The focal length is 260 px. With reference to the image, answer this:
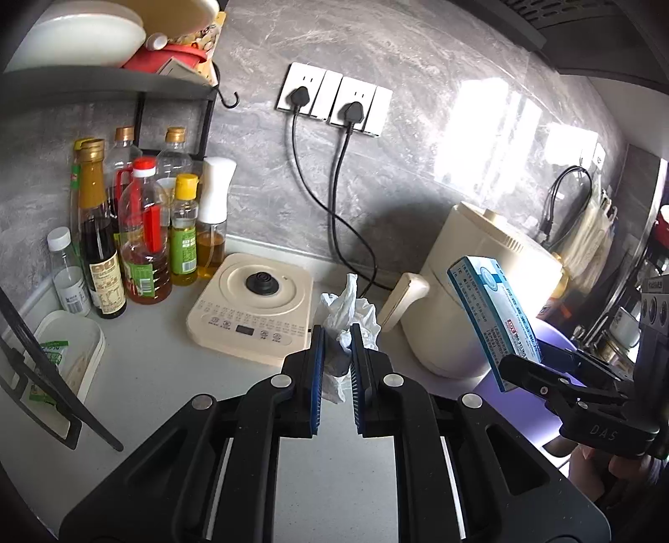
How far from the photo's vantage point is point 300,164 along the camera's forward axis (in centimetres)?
41.6

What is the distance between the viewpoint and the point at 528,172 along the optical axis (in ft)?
1.402

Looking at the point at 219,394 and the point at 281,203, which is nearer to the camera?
the point at 219,394

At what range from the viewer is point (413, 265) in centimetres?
53.8

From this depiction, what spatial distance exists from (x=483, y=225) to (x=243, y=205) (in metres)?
0.402

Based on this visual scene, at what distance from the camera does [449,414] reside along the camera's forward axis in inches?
2.66

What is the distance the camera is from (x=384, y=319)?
1.327 feet

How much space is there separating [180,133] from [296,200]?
0.239m

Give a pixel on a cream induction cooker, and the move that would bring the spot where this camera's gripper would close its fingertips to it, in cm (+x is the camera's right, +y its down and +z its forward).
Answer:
(251, 309), offset (-12.1, 2.7, 23.3)

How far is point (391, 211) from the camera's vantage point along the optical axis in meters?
0.472

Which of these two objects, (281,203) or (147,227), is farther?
(281,203)

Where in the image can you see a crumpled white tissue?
(349, 311)

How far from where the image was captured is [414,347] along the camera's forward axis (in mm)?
406

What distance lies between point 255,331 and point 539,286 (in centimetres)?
41.1

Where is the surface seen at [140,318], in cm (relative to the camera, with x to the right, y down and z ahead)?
(-28.9, 7.5, 30.0)

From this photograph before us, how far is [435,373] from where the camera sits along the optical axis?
1.235 ft

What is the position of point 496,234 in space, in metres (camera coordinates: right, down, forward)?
(0.214, -0.044, 0.288)

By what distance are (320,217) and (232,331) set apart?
261 mm

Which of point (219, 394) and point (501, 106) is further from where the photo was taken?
point (501, 106)
